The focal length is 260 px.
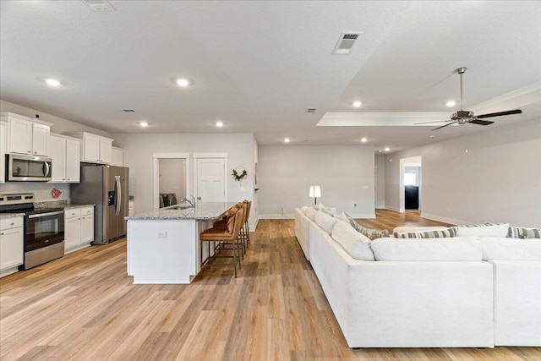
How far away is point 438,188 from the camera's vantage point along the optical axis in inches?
326

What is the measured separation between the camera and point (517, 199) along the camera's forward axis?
222 inches

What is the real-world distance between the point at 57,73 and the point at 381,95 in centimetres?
473

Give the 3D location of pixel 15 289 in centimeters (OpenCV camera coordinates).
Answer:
(-313, 134, 314)

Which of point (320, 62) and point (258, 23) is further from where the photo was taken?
point (320, 62)

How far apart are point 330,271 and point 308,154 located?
6.87 meters

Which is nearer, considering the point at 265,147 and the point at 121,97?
the point at 121,97

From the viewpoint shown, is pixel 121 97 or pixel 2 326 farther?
pixel 121 97

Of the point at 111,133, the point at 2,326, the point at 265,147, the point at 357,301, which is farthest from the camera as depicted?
the point at 265,147

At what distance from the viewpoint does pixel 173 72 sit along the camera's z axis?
9.82 ft

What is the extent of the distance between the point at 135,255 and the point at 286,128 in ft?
13.3

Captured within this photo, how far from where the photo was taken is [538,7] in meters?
2.24

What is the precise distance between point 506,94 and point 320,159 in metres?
5.24

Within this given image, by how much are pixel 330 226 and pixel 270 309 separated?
1.14 meters

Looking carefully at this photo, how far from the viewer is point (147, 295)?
2996 millimetres

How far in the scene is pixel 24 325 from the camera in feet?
7.78

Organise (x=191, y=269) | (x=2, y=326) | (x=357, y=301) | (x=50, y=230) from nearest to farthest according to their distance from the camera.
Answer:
1. (x=357, y=301)
2. (x=2, y=326)
3. (x=191, y=269)
4. (x=50, y=230)

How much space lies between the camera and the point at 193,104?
13.8 ft

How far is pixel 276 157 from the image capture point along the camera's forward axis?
9062 mm

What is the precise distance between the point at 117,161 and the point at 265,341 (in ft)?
19.4

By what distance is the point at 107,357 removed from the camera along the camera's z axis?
76.6 inches

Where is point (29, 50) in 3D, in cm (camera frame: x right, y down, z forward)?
(-235, -127, 249)

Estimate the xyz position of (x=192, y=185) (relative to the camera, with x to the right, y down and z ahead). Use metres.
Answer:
(-2.01, 0.13, 6.57)
